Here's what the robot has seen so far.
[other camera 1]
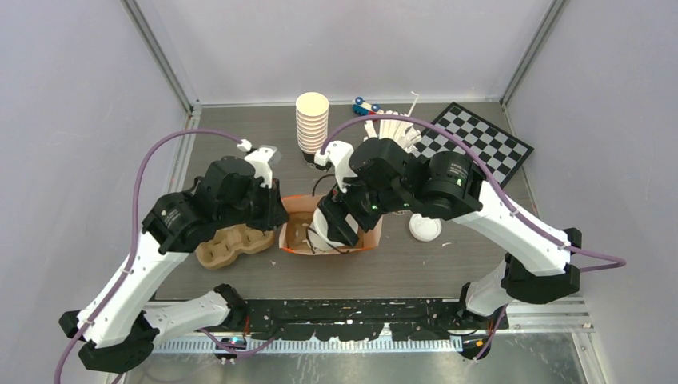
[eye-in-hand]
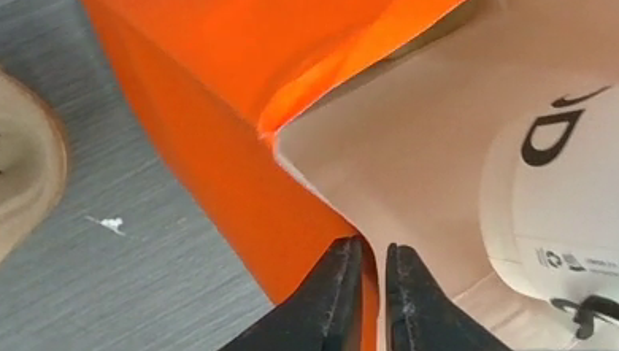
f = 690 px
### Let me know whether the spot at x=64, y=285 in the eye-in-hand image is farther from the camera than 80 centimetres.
no

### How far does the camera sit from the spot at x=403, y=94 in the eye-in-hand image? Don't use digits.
forty centimetres

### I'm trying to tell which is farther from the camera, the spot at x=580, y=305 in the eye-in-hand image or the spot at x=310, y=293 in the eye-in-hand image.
the spot at x=580, y=305 in the eye-in-hand image

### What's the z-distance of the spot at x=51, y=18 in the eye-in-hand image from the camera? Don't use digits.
thirty-nine centimetres

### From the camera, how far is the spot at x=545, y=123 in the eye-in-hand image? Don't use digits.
nineteen centimetres

